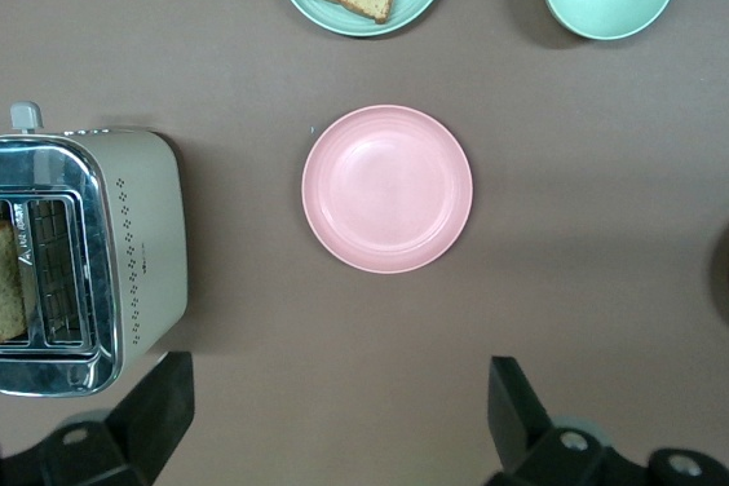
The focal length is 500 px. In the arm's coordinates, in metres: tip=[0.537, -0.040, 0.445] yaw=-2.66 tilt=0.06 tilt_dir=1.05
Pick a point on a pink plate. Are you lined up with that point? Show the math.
Pink plate: pixel (388, 182)
Where the gripper would land: (383, 201)
Error right in the image ≈ 0.006 m
Error up in the image ≈ 0.023 m
Image right, in the arm's axes = (cos(yaw), sin(yaw)) = (cos(-2.66), sin(-2.66)) = (-0.886, -0.463)
Image up, in the arm's axes = (-sin(yaw), cos(yaw)) = (0.463, -0.886)
Move = error right × image right + error up × image up = 0.006 × (-0.886, -0.463) + 0.023 × (0.463, -0.886) = (0.005, -0.023) m
Goal = tip + move = (0.537, -0.040) + (0.005, -0.023) = (0.542, -0.063) m
Distance to move = √(0.005² + (-0.023)²) = 0.024 m
Lined up (within 0.02 m)? 0.024 ≥ 0.02, so no
